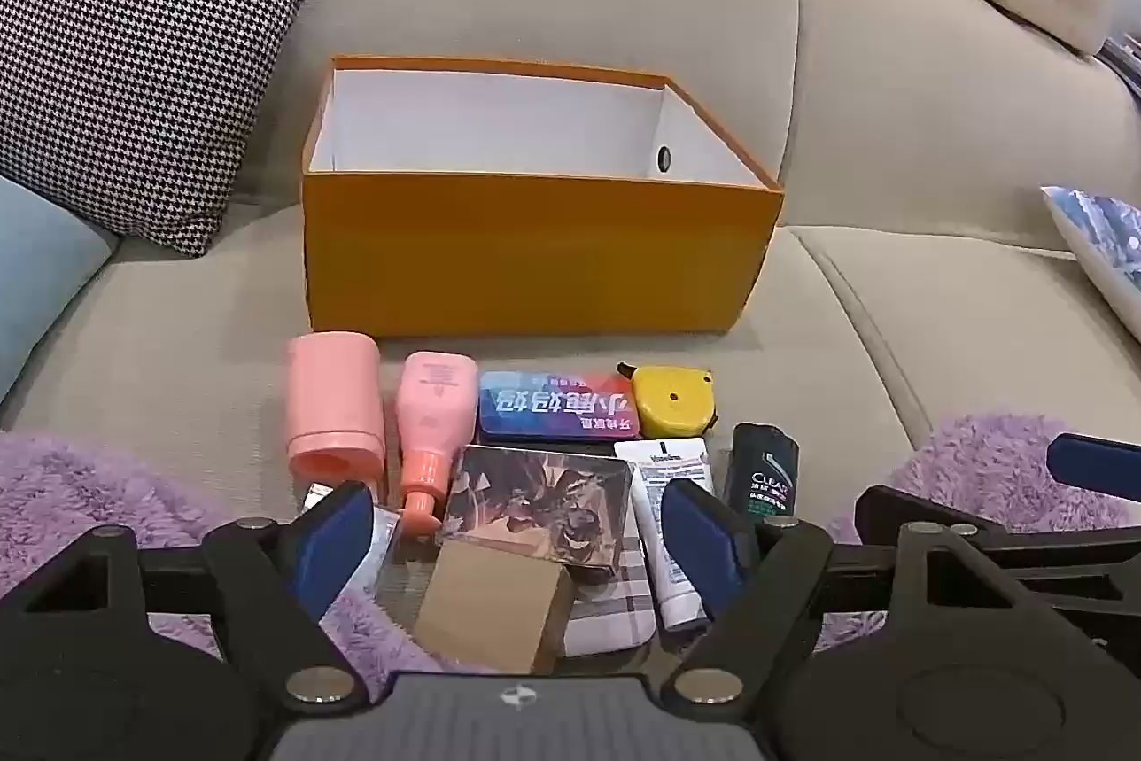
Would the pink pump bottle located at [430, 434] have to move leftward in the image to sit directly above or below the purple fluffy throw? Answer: yes
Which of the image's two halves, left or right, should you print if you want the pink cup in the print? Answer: left
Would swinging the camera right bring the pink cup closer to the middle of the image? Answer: no
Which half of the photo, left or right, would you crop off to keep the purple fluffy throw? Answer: right
